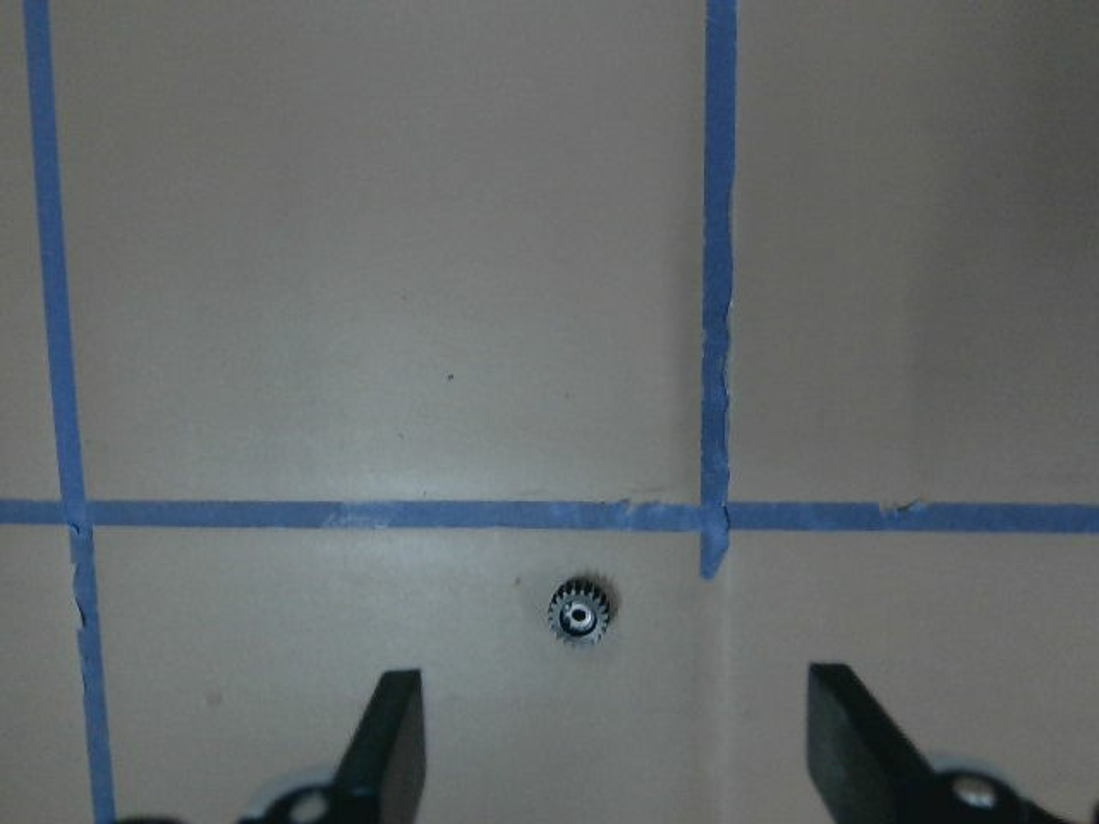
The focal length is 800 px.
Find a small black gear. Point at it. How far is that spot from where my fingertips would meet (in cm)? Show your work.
Where the fingertips would meet: at (611, 699), depth ≈ 16.0 cm
Small black gear: at (577, 605), depth ≈ 28.2 cm
Ahead = object depth − fingertip depth = 28.2 − 16.0 = 12.2 cm
Right of the fingertips ≈ -0.3 cm
Down from the fingertips ≈ 1.1 cm
Straight-line distance = √(ahead² + right² + down²) = √(12.2² + (-0.3)² + 1.1²) = 12.3 cm
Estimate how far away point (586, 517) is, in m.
0.285
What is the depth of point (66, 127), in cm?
29.2
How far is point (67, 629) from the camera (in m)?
0.316
